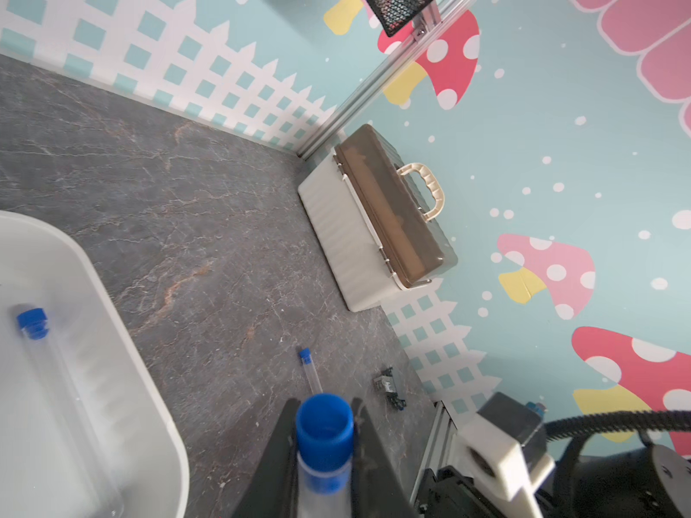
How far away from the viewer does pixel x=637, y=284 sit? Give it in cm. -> 57.0 cm
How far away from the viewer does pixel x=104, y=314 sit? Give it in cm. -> 20.3 cm
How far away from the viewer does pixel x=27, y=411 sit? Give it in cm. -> 18.8 cm
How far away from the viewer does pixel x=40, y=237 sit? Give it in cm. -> 19.1 cm
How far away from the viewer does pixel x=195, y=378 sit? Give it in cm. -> 29.4 cm
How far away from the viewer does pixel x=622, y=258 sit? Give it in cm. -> 57.4 cm
